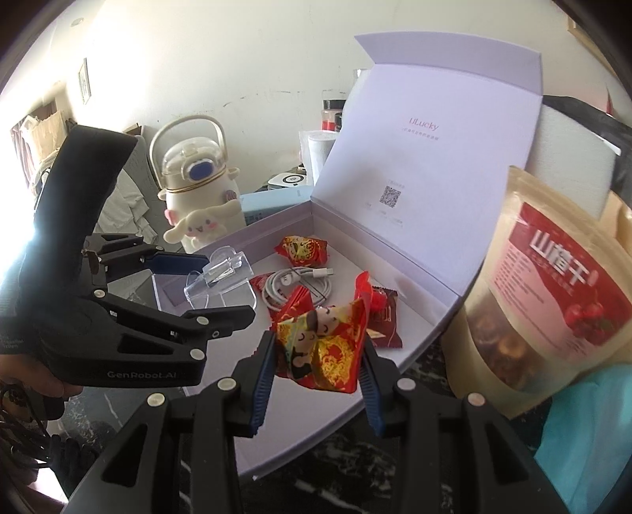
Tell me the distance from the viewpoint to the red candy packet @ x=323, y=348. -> 10.3 cm
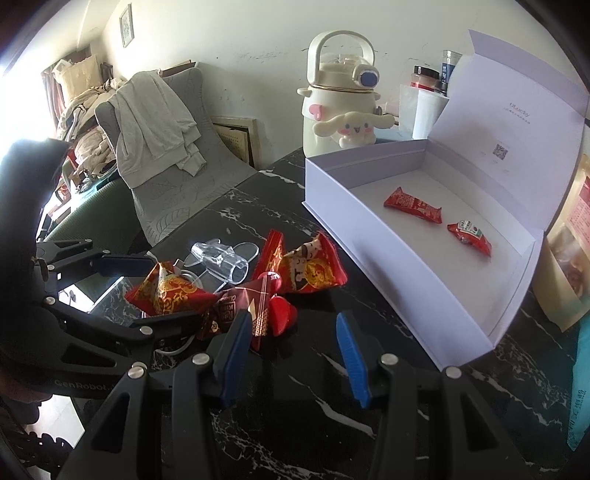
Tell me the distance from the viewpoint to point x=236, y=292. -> 15.1 cm
